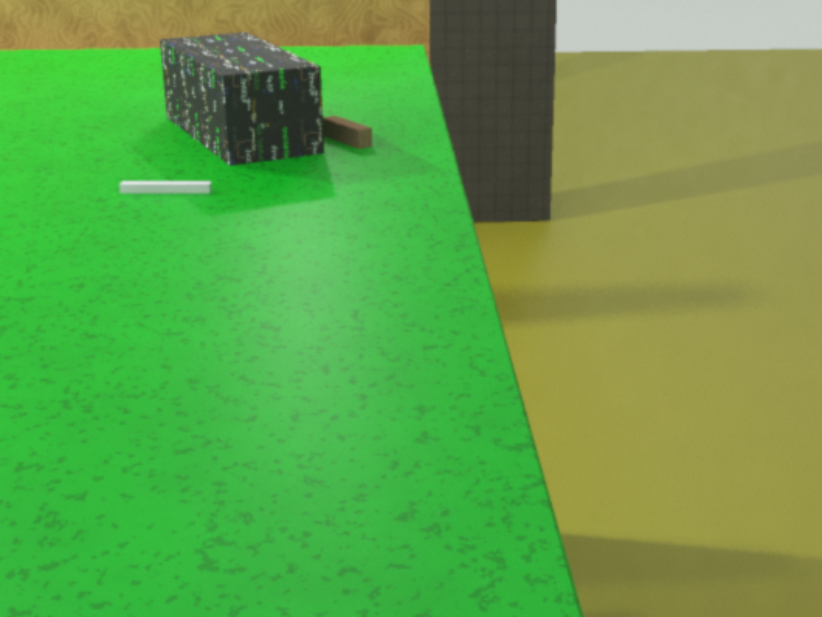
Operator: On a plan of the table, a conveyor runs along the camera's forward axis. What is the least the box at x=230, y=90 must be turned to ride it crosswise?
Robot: approximately 64 deg
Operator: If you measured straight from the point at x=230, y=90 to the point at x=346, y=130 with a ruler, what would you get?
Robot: approximately 5 inches
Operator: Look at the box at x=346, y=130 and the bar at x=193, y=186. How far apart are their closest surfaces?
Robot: approximately 6 inches
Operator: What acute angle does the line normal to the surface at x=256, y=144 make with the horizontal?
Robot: approximately 0 deg
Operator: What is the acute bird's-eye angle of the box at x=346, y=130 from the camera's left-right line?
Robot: approximately 53 deg
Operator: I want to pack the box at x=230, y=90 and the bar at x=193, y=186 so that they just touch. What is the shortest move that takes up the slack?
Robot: approximately 3 inches
